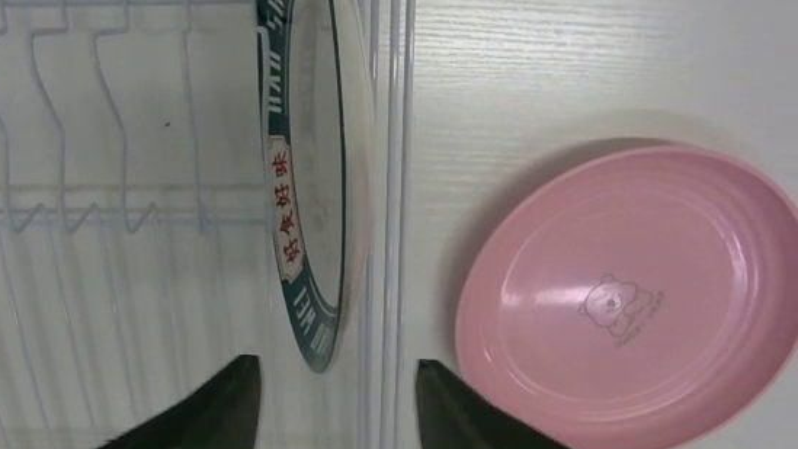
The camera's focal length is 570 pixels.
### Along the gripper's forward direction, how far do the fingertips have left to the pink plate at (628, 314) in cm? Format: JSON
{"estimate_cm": 13.3}

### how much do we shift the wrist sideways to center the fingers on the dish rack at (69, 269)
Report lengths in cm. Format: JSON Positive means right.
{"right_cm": -16.3}

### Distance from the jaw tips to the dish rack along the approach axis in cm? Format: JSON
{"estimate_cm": 15.5}

